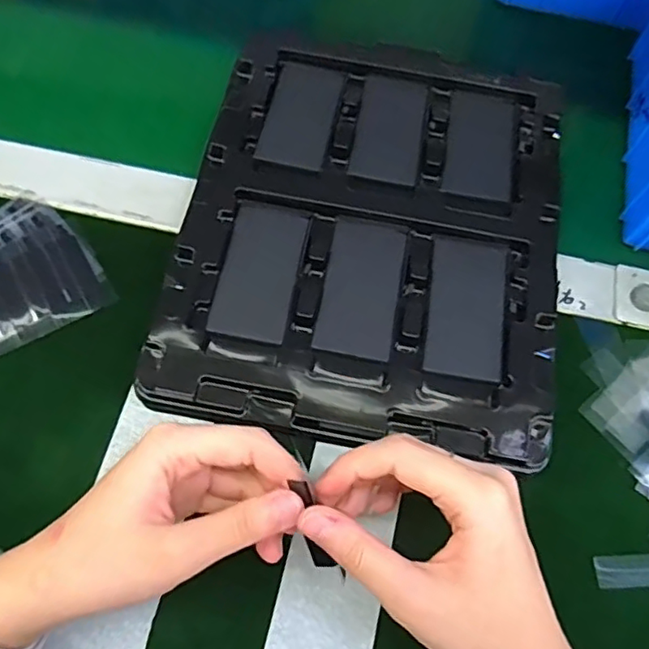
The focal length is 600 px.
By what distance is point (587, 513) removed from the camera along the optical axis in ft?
1.081

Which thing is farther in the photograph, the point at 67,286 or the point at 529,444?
the point at 67,286

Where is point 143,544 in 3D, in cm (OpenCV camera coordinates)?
(-7.0, 8.6, 23.1)

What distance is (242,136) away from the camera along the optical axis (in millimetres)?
395

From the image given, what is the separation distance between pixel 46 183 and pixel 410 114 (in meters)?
0.246

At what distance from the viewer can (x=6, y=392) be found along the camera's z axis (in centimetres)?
34.3

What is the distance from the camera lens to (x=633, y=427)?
347mm

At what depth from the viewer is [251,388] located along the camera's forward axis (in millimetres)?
324

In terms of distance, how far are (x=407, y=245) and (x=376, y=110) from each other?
0.106 metres

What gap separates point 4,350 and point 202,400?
131 mm

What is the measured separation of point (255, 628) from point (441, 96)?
35.0cm

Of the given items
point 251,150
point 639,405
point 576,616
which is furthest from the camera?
point 251,150

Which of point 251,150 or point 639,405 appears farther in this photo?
point 251,150

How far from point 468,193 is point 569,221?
156 millimetres

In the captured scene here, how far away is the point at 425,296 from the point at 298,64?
19.7 centimetres

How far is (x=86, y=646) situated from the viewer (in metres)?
0.287

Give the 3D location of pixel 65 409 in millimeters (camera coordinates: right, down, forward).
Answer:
(-145, 48, 335)

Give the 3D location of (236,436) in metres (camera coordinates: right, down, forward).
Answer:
(-0.037, 0.047, 0.252)

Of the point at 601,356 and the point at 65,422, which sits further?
the point at 601,356

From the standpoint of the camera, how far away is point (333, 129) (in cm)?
40.1

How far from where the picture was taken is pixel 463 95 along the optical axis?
1.383 feet

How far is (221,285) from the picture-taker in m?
0.348

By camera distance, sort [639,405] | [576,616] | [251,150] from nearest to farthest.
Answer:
[576,616], [639,405], [251,150]
